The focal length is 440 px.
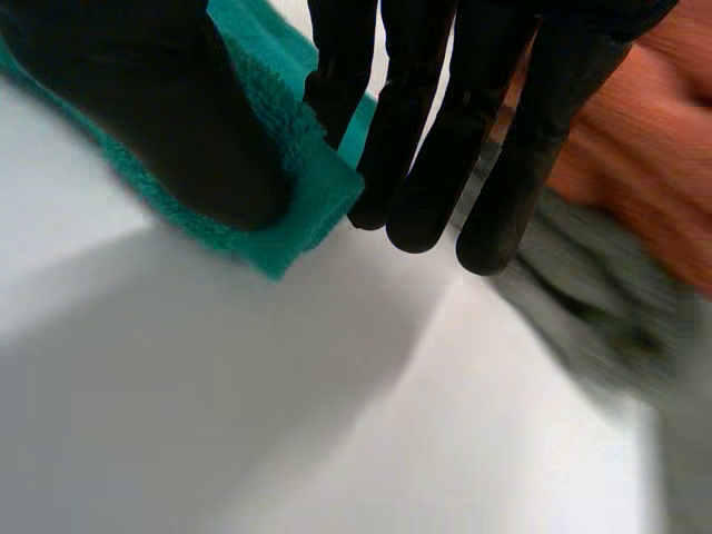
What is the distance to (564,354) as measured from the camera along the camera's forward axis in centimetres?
23.6

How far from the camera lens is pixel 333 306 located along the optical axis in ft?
0.539

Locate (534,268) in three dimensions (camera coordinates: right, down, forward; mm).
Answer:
(98, 3, 234)

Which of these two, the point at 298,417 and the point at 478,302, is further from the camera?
the point at 478,302

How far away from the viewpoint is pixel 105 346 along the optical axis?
110 mm

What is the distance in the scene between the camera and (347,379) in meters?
0.148

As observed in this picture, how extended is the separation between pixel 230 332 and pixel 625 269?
0.188 meters

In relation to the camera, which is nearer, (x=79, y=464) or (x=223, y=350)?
(x=79, y=464)

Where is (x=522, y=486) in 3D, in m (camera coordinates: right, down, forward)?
(0.065, 0.086, 0.166)

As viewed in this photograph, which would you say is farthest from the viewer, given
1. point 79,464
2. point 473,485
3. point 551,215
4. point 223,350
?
point 551,215

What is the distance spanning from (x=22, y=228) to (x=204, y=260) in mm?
48

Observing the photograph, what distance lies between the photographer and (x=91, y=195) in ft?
0.436

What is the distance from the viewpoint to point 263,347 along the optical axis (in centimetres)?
13.7

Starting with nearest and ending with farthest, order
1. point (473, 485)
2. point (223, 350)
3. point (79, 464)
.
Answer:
point (79, 464), point (223, 350), point (473, 485)

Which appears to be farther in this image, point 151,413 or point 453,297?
point 453,297

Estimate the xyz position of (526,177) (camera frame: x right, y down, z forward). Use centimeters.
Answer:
(4.6, -2.3, 11.6)

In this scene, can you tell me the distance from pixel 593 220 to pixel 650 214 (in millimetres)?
25

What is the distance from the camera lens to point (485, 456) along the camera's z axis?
0.164 meters

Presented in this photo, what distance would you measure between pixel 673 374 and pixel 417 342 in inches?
5.12

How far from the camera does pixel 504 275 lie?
9.32 inches

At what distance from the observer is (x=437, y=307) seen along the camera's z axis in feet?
0.656

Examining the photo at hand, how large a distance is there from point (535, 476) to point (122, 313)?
0.163 metres
